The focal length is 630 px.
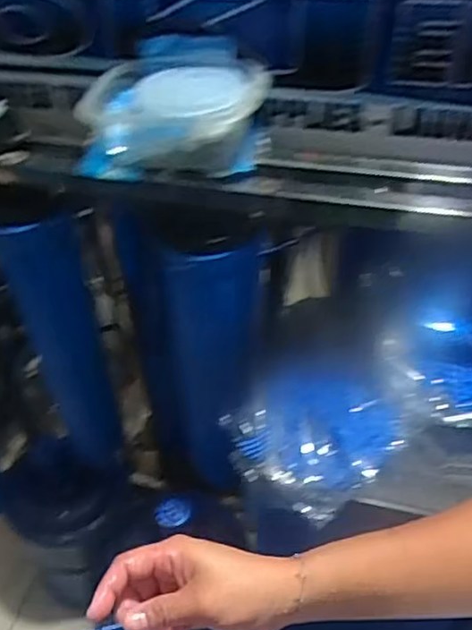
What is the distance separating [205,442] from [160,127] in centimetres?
89.8

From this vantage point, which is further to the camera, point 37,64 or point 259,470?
point 37,64

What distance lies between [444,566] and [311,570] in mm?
89

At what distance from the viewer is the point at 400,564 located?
0.42 meters

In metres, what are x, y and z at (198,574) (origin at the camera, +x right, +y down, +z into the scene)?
(-0.024, 0.168, 0.390)

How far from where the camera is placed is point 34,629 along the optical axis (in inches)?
52.89

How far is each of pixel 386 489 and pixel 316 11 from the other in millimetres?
487

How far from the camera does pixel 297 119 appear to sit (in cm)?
71.0

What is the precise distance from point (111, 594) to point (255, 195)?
424 millimetres

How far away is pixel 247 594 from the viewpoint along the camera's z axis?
0.38 metres

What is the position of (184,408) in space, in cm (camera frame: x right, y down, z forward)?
(-11.7, 21.5, 142.2)

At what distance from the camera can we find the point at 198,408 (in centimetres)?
140.3

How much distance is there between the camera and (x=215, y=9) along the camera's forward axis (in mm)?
694

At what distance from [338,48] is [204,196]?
191 mm

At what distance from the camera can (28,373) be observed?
1.55 meters

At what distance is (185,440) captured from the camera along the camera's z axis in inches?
58.05

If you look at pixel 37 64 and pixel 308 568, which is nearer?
pixel 308 568

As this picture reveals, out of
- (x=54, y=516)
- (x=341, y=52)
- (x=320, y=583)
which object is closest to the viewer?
(x=320, y=583)

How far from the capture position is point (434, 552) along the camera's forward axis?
0.42m

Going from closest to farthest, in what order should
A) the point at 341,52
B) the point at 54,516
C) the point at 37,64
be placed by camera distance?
the point at 341,52 → the point at 37,64 → the point at 54,516

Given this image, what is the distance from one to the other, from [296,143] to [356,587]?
0.46 meters

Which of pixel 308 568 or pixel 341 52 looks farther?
pixel 341 52

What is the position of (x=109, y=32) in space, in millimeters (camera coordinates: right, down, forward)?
(-140, -299, 735)
